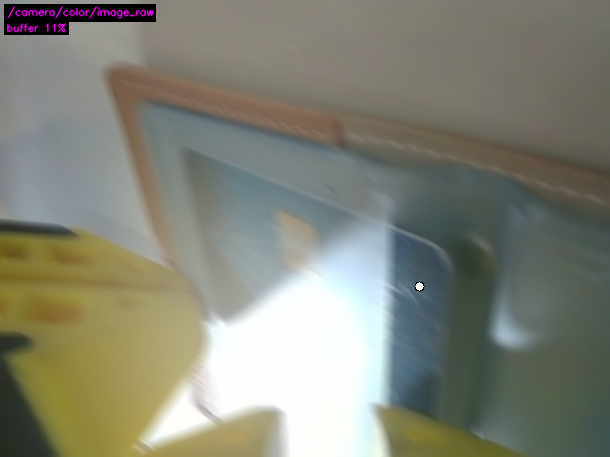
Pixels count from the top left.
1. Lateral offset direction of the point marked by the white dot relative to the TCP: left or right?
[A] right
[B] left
[A]
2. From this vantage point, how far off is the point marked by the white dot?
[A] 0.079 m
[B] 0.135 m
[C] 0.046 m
[A]
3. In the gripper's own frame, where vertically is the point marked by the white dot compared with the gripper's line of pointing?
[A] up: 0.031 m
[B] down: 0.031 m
[A]
